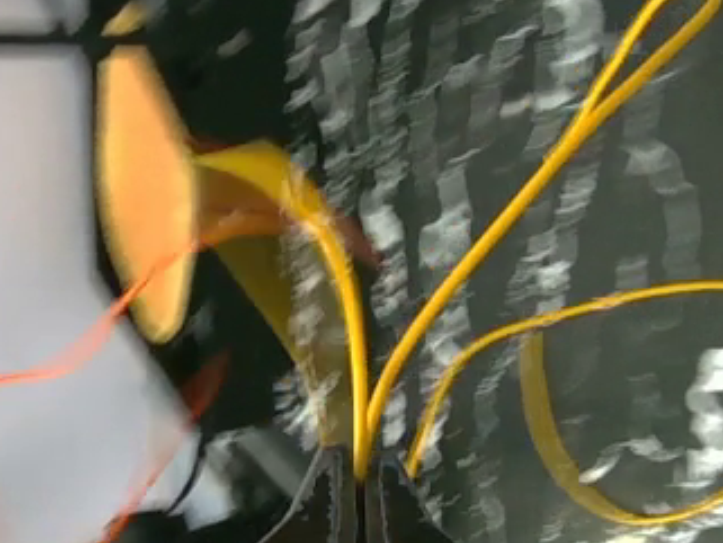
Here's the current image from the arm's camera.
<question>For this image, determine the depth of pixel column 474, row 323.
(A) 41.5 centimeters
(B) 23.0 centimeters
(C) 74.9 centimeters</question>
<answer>A</answer>
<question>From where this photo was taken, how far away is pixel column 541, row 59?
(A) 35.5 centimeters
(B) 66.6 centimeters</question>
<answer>A</answer>
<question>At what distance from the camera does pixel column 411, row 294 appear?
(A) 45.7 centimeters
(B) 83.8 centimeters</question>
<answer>A</answer>
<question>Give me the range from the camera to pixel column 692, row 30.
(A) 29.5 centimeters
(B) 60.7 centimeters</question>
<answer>A</answer>
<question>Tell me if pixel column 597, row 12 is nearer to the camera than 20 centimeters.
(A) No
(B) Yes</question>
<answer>A</answer>
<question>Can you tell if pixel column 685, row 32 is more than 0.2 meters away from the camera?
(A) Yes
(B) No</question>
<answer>A</answer>
